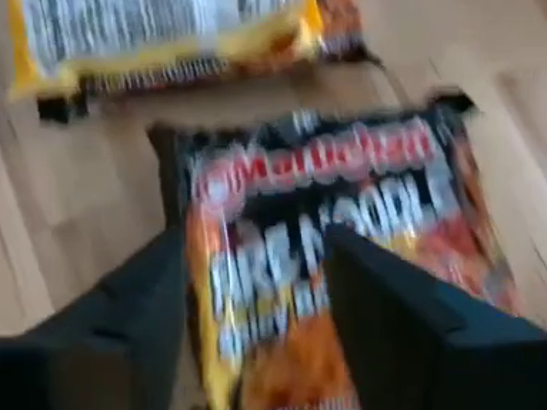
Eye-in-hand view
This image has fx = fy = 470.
Compared with the jaws, is the red-orange Maruchan packet at [303, 172] on the left or the right?
Answer:
Right for the red-orange Maruchan packet at [303, 172].
